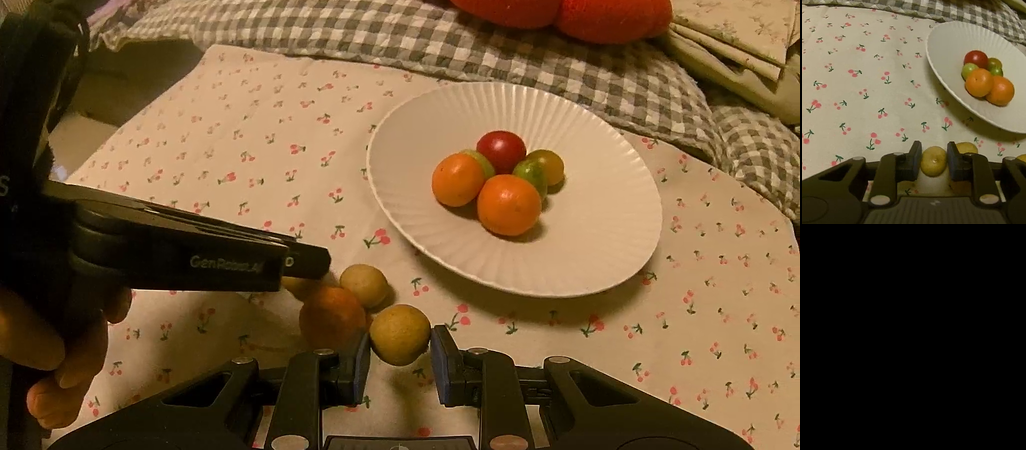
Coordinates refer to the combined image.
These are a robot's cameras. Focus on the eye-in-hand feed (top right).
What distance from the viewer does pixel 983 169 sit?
0.09 m

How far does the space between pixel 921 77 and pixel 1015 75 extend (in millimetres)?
170

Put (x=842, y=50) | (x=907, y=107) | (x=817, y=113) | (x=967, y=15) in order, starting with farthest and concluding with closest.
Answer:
1. (x=967, y=15)
2. (x=842, y=50)
3. (x=907, y=107)
4. (x=817, y=113)

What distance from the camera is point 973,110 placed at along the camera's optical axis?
0.18 metres

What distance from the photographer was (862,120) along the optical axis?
0.19m

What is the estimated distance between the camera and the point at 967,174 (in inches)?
3.91

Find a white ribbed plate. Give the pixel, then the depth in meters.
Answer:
(1024, 114), 0.226 meters

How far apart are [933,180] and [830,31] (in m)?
0.25

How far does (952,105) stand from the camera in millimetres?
229

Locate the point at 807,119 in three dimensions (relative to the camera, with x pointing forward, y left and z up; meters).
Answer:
(0.172, 0.112, -0.009)

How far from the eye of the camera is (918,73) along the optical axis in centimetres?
24.4

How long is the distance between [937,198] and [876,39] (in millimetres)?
246

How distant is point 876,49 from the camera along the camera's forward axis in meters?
0.25

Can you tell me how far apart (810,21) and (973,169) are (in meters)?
0.32

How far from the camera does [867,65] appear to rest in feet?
0.75

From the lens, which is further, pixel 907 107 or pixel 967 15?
pixel 967 15

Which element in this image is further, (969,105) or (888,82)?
(888,82)

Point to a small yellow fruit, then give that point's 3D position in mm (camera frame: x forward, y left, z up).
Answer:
[934,160], at (164, -18, -44)

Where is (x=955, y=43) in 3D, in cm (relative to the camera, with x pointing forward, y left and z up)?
(26.9, -6.4, 10.6)
